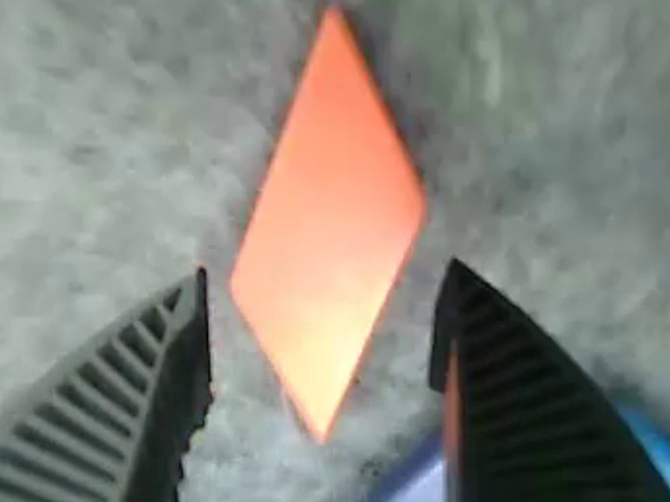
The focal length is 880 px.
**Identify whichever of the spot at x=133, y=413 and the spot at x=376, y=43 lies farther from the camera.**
the spot at x=376, y=43

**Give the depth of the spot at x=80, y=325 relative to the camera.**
158 millimeters

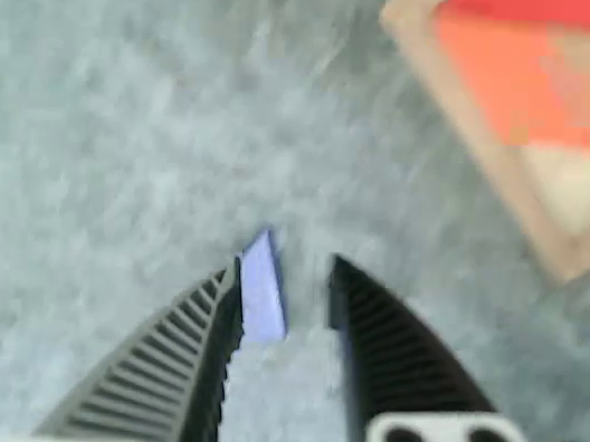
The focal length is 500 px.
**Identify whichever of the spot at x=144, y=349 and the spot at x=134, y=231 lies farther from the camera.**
the spot at x=134, y=231

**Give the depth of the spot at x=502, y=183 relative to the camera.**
175 millimeters

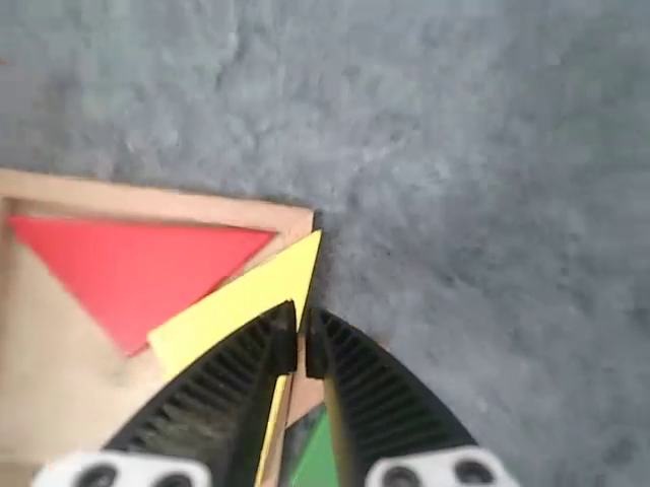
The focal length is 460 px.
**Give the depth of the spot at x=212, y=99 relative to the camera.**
174 millimeters

